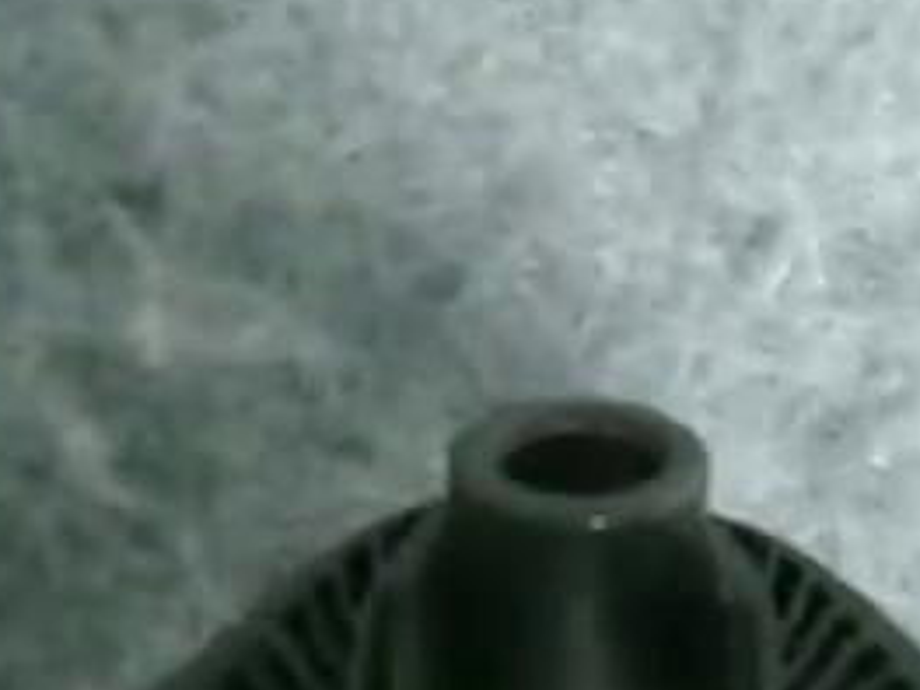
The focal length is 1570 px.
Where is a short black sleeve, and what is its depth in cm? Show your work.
Location: (571, 642)
Edges: (404, 661), (757, 661)
Apparent size = 757 - 404 = 353 px
Physical size ~ 2.5 cm
Depth = focal length * physical size / apparent size = 1570 * 2.5 / 353 = 11.1 cm
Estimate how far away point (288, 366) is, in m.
0.151
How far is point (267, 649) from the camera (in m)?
0.105
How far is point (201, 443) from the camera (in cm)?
14.6
